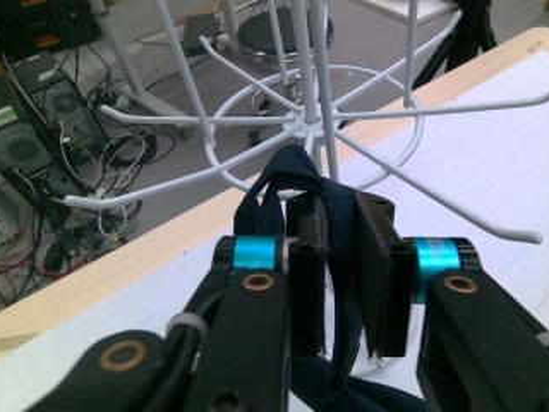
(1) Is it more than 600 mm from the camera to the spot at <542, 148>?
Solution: Nope.
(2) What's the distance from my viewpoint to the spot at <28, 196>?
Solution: 134.0 cm.
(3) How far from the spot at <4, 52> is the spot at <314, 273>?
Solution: 279.7 cm.
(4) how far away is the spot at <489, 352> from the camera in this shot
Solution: 5.1 cm.
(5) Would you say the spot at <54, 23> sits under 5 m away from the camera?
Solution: Yep.
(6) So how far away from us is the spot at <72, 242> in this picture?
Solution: 132.9 cm.
